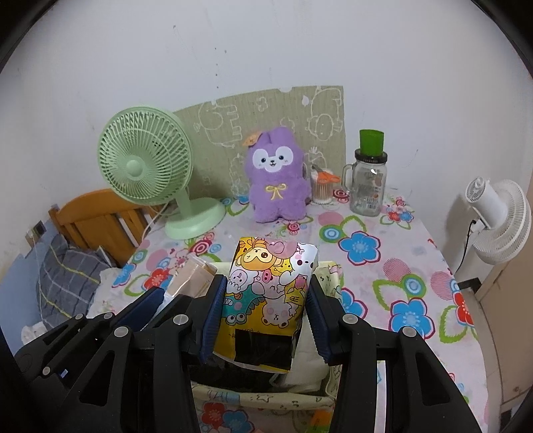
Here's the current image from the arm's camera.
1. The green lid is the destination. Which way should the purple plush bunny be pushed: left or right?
Right.
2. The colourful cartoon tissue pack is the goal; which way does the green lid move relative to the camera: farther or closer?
Closer.
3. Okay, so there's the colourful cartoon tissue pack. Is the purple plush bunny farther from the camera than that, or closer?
Farther.
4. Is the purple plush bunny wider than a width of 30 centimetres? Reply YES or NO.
NO.
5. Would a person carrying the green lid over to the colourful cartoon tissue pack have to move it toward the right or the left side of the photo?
Left.
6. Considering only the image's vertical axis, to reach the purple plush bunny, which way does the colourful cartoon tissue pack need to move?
Up.
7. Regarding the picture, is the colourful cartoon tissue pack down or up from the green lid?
Down.
